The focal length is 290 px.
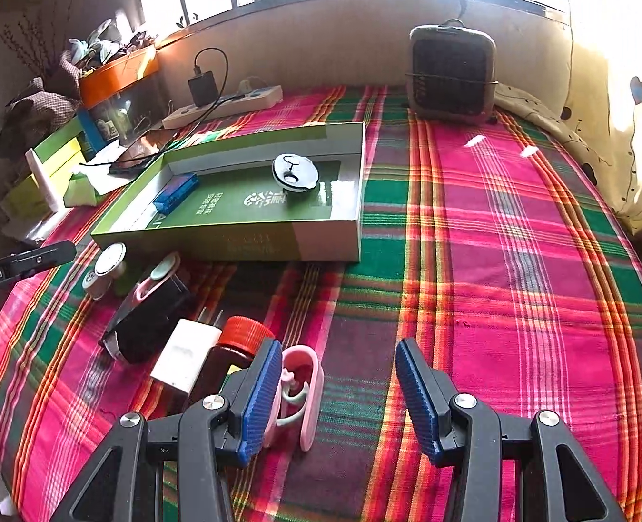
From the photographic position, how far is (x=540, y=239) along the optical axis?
176 mm

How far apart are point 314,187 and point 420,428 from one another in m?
0.210

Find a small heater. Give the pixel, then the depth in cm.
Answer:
(452, 74), 28.1 cm

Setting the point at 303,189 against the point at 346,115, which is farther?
the point at 346,115

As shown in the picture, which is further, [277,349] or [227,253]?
[227,253]

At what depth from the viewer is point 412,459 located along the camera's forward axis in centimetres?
10.3

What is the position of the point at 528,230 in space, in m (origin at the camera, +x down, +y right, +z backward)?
(-0.025, 0.160, -0.184)

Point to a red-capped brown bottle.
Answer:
(238, 347)

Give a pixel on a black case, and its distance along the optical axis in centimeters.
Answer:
(153, 314), 15.4 centimeters

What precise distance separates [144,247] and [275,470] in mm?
189

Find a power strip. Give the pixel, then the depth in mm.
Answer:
(229, 106), 469 mm

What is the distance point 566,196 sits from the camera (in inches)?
8.02

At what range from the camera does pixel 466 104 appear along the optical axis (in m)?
0.298

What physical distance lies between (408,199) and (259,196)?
129 mm

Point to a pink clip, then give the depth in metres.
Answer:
[302,390], 0.124 metres

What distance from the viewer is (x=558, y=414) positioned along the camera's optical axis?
96 millimetres

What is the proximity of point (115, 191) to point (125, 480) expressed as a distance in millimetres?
440

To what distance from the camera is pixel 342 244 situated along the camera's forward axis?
177 mm

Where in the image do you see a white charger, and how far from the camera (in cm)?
[186, 355], 13.7 cm

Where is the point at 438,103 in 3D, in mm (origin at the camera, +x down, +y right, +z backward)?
(-206, 149, -318)

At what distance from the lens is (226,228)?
0.589ft

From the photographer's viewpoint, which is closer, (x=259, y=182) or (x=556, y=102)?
(x=259, y=182)

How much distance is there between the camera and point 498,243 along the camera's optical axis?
17.9cm
